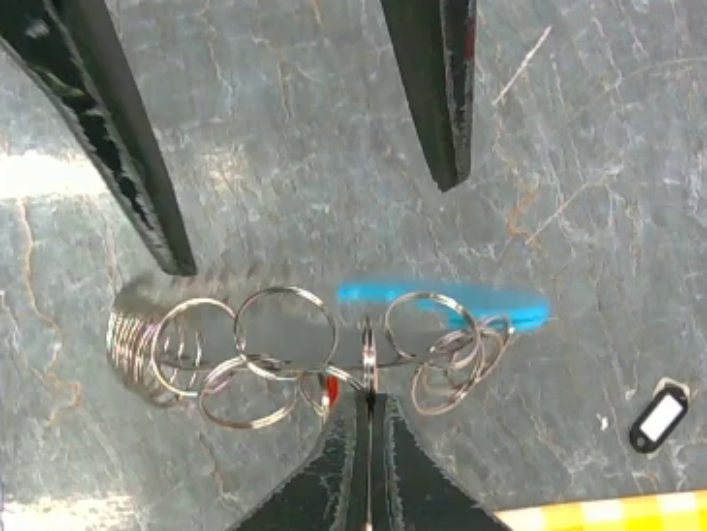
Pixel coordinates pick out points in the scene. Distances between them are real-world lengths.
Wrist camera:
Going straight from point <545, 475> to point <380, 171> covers 20.9 centimetres.
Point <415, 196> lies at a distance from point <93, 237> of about 18.5 centimetres.
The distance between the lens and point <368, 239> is 45.0 centimetres.
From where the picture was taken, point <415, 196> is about 45.8 centimetres away.
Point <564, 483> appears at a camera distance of 45.2 centimetres.
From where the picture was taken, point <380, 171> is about 45.6 centimetres away.
